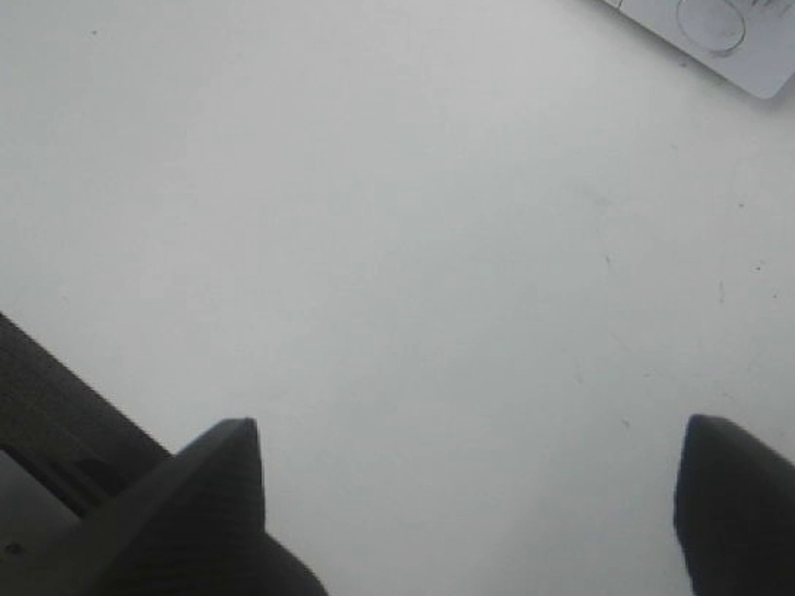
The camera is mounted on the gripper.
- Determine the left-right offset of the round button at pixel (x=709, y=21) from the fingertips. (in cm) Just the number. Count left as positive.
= -12
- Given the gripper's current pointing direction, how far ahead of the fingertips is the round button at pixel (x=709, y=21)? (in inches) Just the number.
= 11
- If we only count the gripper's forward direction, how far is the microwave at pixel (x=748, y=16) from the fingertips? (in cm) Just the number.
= 26
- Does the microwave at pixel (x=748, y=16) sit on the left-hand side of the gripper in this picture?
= no
